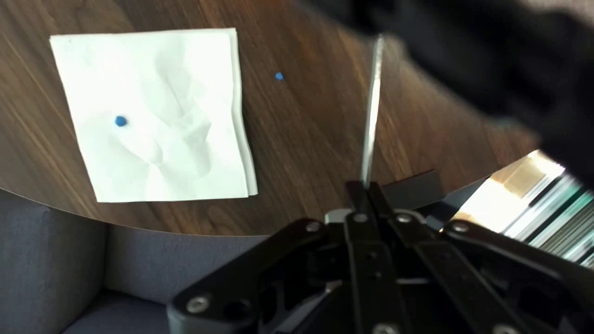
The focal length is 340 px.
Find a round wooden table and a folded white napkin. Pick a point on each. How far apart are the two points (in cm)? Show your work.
Round wooden table: pixel (306, 148), depth: about 24.7 cm
Folded white napkin: pixel (158, 115), depth: about 23.6 cm
Offset across the image: about 10.6 cm
Depth offset = 24.7 - 23.6 = 1.1 cm
Total distance = sqrt(offset across the image^2 + depth offset^2) = sqrt(10.6^2 + 1.1^2) = 10.7 cm
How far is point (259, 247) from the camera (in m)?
0.110
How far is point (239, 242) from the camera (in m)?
1.007
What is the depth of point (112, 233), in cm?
102.0
